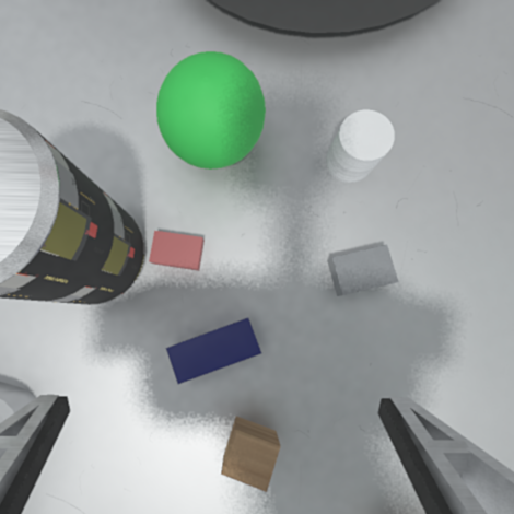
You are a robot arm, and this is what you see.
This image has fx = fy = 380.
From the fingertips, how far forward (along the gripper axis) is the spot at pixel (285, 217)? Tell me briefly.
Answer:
158 millimeters more.
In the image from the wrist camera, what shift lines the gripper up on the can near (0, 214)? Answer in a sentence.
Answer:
Translate 72 millimeters left and 36 millimeters up.
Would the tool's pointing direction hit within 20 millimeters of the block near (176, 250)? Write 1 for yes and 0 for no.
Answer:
0
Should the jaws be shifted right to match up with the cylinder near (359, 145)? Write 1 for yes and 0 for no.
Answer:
1
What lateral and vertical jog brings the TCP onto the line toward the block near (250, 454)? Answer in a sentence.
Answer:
Slide 15 millimeters right and 97 millimeters down.
